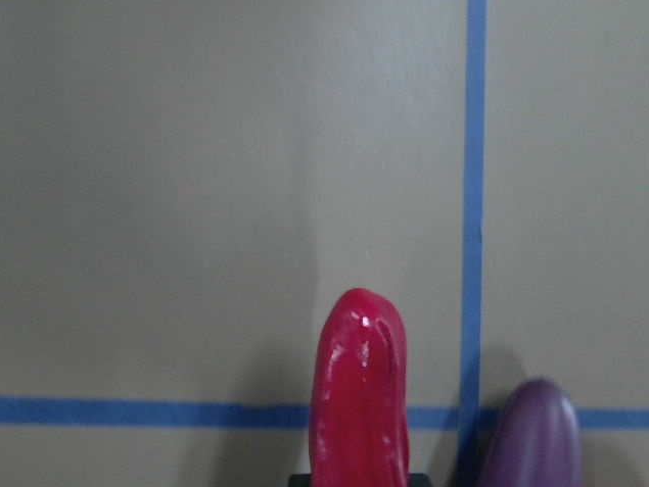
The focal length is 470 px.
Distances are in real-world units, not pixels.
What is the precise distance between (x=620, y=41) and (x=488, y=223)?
11.6cm

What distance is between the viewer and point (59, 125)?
0.179m

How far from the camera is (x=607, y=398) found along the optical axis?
0.715ft

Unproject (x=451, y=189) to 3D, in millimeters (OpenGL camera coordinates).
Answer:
(56, 24, -209)

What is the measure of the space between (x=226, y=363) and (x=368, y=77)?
0.134m

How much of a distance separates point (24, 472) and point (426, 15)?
0.803 feet

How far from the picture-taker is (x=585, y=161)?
221mm

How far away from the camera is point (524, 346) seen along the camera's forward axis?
8.30 inches

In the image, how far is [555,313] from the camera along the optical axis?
0.702 feet

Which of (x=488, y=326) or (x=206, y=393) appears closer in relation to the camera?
(x=206, y=393)

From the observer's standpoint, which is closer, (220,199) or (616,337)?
(220,199)

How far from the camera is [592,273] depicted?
8.62 inches

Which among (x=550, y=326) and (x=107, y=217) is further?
(x=550, y=326)

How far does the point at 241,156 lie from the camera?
0.191m

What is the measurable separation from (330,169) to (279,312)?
6.3 centimetres

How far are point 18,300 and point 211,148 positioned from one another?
0.295 ft

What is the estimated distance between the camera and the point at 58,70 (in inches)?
7.09

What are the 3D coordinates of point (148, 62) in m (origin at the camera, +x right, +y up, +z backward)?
(-0.069, 0.071, -0.187)

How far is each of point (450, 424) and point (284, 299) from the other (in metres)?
0.091

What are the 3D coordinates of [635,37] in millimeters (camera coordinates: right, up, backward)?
(152, 101, -231)

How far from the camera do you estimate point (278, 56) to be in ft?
0.646
